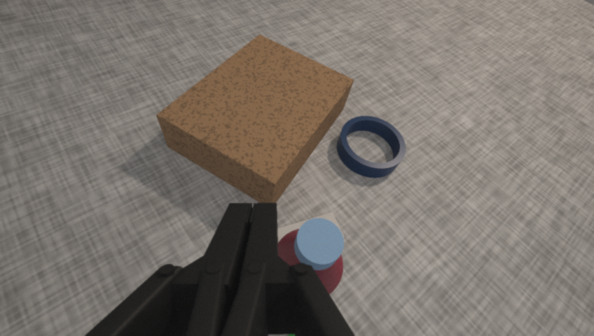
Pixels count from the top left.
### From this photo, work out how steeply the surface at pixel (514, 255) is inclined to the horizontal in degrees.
approximately 0 degrees

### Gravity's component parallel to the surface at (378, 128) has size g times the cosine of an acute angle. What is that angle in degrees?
approximately 0 degrees

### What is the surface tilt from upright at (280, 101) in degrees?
approximately 90 degrees

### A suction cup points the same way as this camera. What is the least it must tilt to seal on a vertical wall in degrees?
approximately 56 degrees

